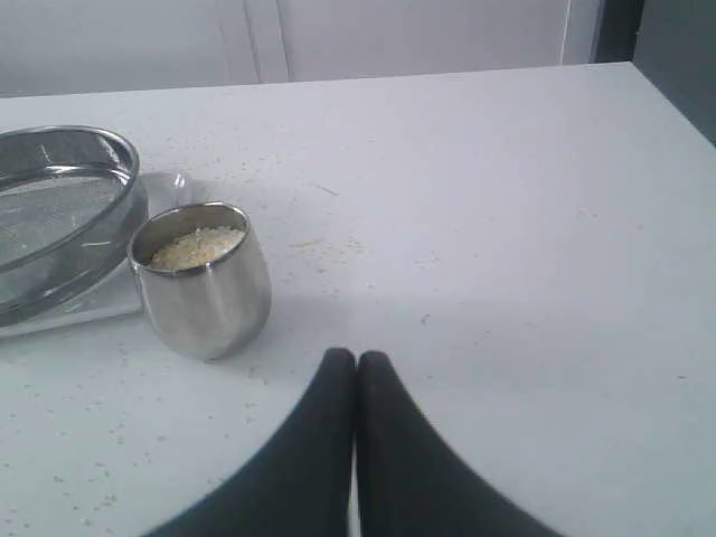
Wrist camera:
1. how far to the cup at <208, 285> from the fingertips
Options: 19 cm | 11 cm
19 cm
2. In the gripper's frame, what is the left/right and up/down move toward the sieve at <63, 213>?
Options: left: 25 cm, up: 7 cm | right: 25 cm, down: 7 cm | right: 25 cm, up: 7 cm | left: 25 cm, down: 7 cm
left: 25 cm, down: 7 cm
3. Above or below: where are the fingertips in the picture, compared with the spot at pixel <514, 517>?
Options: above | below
above
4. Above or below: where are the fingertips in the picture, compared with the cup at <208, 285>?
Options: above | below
below
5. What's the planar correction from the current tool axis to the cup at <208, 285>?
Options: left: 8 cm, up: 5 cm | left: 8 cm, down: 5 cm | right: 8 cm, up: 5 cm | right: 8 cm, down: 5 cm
left: 8 cm, down: 5 cm
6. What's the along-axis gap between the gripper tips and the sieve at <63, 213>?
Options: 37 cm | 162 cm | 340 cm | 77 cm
37 cm
